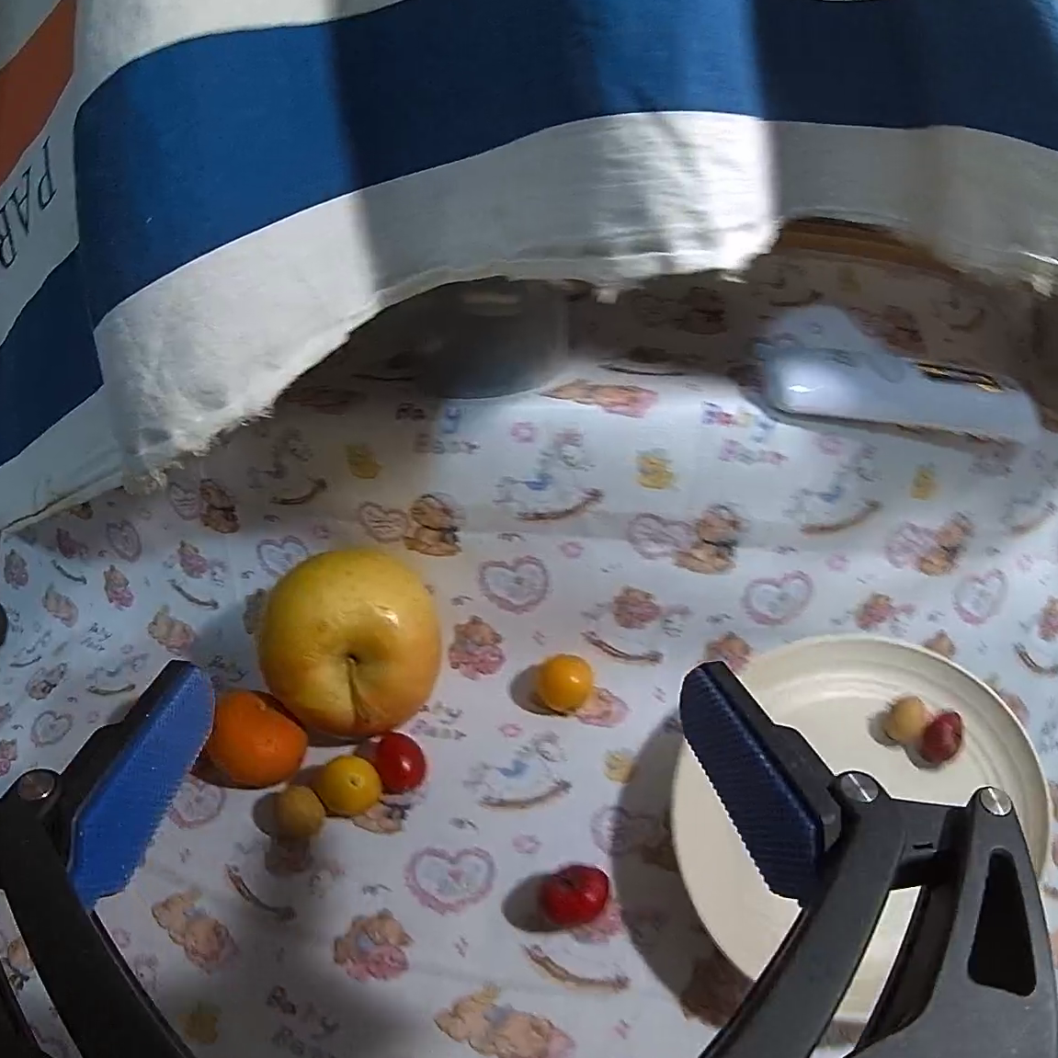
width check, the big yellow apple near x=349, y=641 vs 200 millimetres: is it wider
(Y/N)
N.
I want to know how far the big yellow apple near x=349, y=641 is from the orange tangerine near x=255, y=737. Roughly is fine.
Around 6 centimetres.
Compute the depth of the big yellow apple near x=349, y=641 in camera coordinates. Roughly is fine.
It's roughly 24 centimetres from the lens.
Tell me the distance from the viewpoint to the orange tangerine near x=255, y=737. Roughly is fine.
Depth: 23 centimetres.
